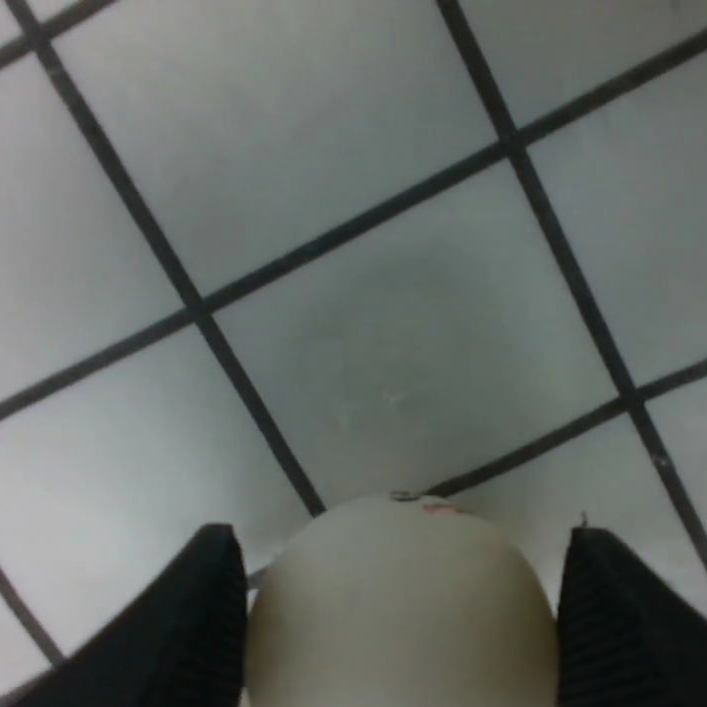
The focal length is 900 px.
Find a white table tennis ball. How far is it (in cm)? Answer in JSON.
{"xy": [400, 625], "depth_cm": 9.9}
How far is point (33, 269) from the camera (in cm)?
12.1
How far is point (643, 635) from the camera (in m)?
0.088
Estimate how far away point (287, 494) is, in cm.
13.0
